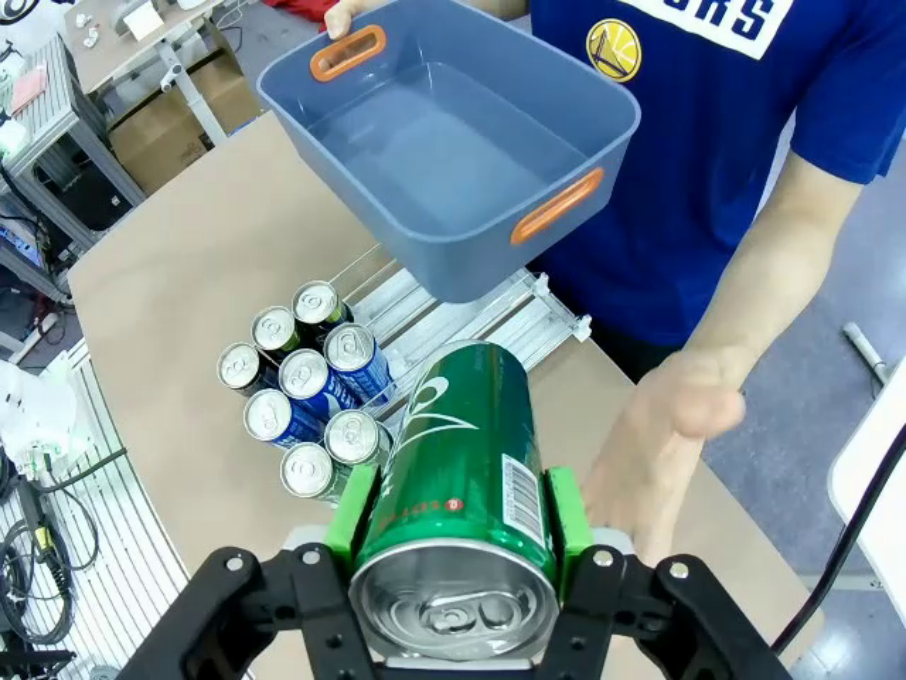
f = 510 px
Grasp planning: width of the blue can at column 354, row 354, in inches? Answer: 2 inches
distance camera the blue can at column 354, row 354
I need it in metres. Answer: About 0.49 metres.
